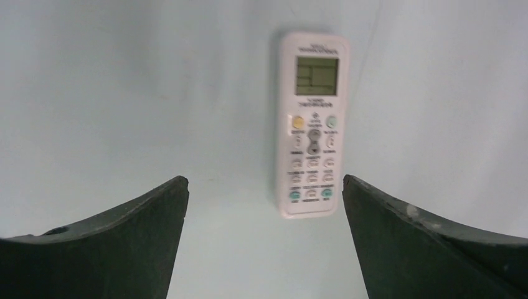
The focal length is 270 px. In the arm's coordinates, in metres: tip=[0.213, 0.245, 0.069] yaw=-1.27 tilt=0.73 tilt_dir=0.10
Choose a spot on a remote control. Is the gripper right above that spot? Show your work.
Remote control: pixel (314, 52)
Spot straight below the gripper: (252, 159)
Error right in the picture ≈ 0.040 m
Error up in the picture ≈ 0.076 m
Picture right, in the arm's axes = (cos(yaw), sin(yaw)) = (cos(-1.27), sin(-1.27)) = (0.296, -0.955)
Picture up, in the arm's axes = (-sin(yaw), cos(yaw)) = (0.955, 0.296)
Move = error right × picture right + error up × picture up = 0.040 × (0.296, -0.955) + 0.076 × (0.955, 0.296) = (0.084, -0.016) m
New position = tip + move = (0.213, 0.245) + (0.084, -0.016) = (0.297, 0.229) m
Length of the move = √(0.084² + (-0.016)²) = 0.086 m
Lined up (within 0.02 m)? 0.086 ≥ 0.02, so no
